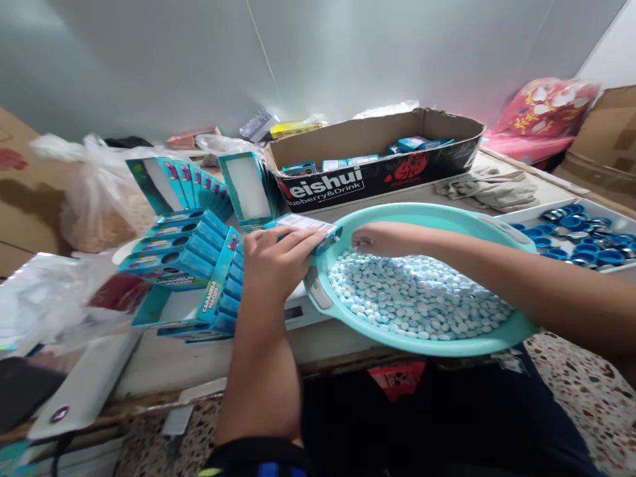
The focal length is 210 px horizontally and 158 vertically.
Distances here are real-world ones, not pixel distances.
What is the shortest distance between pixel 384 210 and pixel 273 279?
257 millimetres

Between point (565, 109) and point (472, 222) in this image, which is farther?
point (565, 109)

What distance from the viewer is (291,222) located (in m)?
0.329

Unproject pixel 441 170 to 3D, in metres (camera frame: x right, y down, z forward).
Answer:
(0.322, -0.236, 0.522)

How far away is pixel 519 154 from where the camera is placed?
989mm

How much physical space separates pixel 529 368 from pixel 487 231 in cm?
35.0

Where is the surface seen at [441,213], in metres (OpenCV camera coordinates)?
(0.217, -0.057, 0.352)

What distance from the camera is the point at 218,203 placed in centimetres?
60.6

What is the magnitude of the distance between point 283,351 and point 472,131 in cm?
70.3

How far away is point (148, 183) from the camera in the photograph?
525 mm

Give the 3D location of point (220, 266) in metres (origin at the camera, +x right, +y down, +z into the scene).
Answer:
(-0.152, 0.058, 0.347)

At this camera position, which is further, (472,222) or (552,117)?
(552,117)

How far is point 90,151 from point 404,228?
78.3 cm

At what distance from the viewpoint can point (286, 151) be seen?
692 mm

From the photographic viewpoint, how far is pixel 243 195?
0.573 metres

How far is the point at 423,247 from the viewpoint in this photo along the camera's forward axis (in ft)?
0.850

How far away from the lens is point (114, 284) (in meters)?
0.452

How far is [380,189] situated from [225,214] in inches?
17.64

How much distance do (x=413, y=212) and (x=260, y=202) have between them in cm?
37.5

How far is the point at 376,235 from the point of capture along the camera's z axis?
0.976 ft
